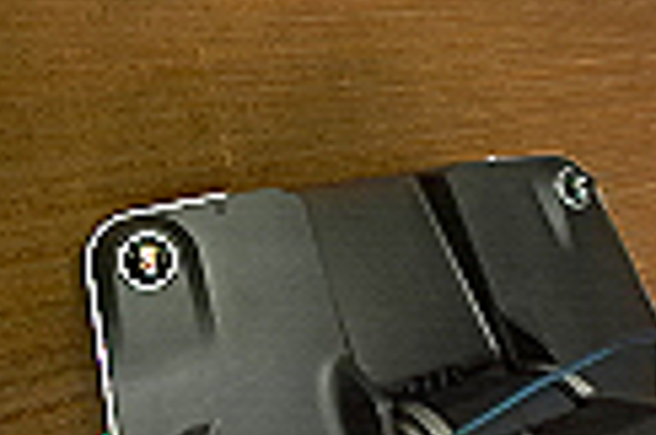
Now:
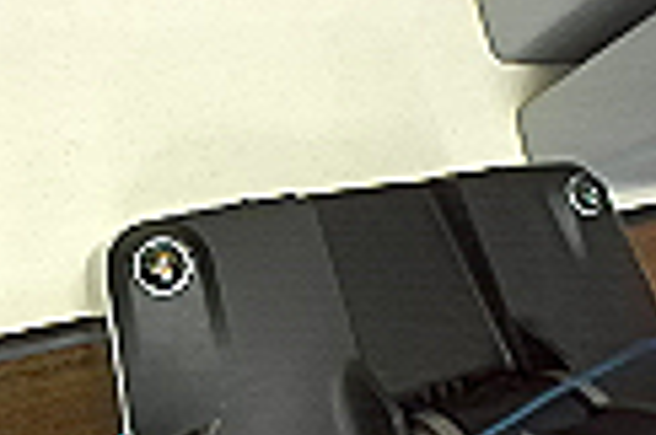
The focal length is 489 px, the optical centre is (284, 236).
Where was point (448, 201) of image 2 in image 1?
[437, 195]
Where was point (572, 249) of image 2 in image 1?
[561, 244]
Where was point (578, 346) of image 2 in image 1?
[565, 340]
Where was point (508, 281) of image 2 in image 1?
[496, 276]
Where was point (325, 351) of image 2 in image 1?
[313, 347]
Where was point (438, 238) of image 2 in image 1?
[427, 233]
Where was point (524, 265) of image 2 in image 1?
[512, 260]
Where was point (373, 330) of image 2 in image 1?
[362, 325]
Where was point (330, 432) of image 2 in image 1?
[318, 428]
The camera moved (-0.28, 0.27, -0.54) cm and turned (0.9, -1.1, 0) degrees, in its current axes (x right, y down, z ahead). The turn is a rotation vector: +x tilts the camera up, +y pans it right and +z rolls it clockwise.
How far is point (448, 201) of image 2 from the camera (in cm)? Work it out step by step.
In image 1: (437, 195)
Lens distortion: small
With the camera's turn undone = (437, 195) rotated by (-0.9, 1.1, 0) degrees = (447, 202)
Parallax in x = 447 - 448 = -1 px, too small to triangulate
Depth ~ 59.8 cm
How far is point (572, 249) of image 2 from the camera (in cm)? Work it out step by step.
In image 1: (561, 244)
Lens distortion: small
With the camera's turn undone = (561, 244) rotated by (-0.9, 1.1, 0) degrees = (574, 252)
Parallax in y = 252 - 249 = 3 px, too small to triangulate
Depth ~ 60.3 cm
